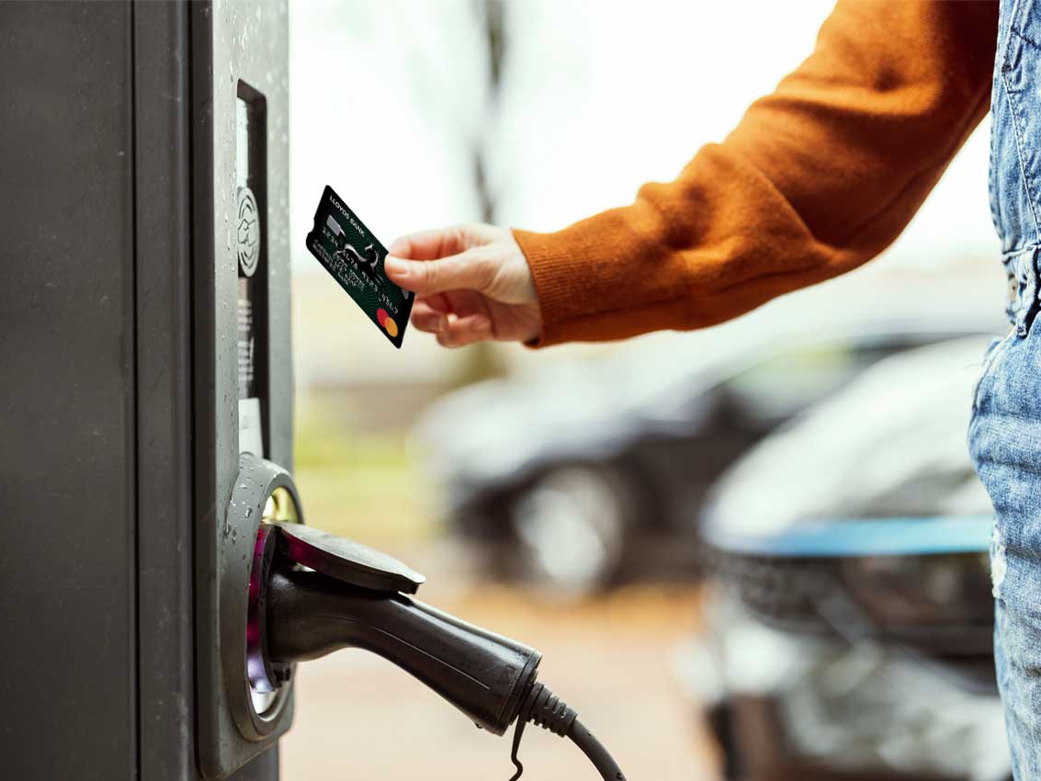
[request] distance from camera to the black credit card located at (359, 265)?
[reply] Approximately 120.4 centimetres.
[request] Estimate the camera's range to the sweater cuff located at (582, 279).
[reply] Maybe 123.3 centimetres.
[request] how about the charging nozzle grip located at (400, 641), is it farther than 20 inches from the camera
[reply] Yes
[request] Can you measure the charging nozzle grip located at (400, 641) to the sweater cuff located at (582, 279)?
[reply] The distance is about 23.4 centimetres.
